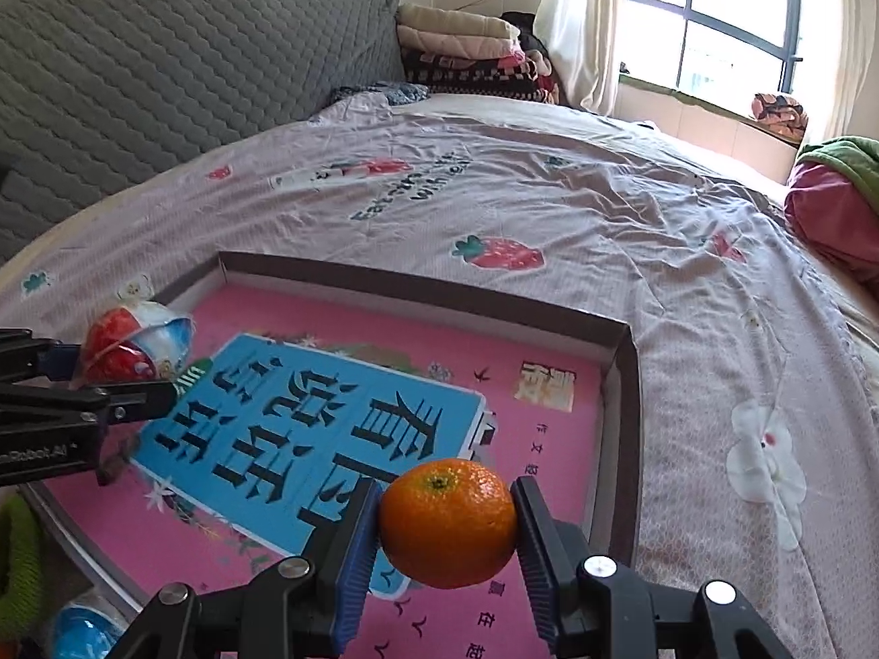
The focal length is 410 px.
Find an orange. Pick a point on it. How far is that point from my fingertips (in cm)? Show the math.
Where the fingertips would meet: at (451, 496), depth ≈ 12.9 cm
Orange: at (446, 517), depth ≈ 9.9 cm
Ahead = object depth - fingertip depth = 9.9 - 12.9 = -3.0 cm
Right of the fingertips ≈ -0.1 cm
Down from the fingertips ≈ -0.3 cm
Straight-line distance = sqrt(ahead^2 + right^2 + down^2) = sqrt((-3.0)^2 + (-0.1)^2 + (-0.3)^2) = 3.0 cm
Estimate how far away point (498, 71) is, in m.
1.359
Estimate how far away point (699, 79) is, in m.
2.020
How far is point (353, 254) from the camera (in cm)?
33.3
